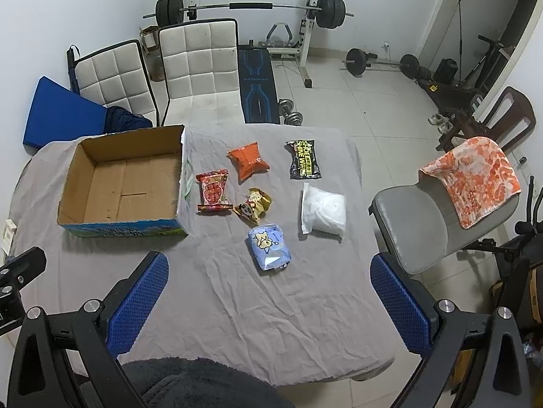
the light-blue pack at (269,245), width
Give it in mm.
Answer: 72 mm
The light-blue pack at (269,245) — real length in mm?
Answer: 102 mm
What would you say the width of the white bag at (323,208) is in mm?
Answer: 108 mm
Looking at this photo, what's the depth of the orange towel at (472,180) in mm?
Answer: 760 mm
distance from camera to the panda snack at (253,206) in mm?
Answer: 542 mm
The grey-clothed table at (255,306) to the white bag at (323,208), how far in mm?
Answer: 263 mm
